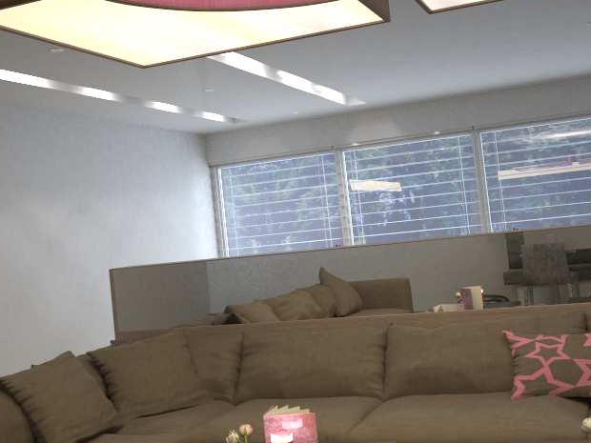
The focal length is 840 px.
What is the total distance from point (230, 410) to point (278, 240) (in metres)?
7.60

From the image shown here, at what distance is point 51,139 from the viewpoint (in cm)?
815

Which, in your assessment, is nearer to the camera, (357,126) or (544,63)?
(544,63)

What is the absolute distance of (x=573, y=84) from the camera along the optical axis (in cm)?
964

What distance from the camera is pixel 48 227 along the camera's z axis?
7981 millimetres

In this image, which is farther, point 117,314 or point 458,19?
point 458,19

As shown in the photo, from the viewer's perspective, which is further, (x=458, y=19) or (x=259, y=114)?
(x=259, y=114)

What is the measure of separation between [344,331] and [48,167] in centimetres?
518

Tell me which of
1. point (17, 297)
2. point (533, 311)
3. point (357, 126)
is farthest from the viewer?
point (357, 126)

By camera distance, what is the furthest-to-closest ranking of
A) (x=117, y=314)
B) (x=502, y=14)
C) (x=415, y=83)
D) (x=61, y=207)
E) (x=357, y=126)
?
(x=357, y=126) → (x=415, y=83) → (x=61, y=207) → (x=502, y=14) → (x=117, y=314)

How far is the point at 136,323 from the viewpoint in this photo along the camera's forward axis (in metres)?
4.29

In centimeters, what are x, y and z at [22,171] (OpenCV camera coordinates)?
(-251, -46, 770)

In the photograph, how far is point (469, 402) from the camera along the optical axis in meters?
3.24

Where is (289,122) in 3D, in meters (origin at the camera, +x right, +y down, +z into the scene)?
(-0.08, -1.29, 10.87)

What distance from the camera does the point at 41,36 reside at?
9.92 ft

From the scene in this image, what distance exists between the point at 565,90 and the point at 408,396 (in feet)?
23.4

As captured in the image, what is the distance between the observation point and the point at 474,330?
3420mm

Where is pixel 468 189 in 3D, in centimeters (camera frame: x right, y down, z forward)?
(210, -40, 1026)

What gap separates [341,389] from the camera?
354cm

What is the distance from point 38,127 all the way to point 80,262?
141 centimetres

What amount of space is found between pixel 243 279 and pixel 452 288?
1003mm

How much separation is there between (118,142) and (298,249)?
2945 mm

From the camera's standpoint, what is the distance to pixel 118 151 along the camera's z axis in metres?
9.26
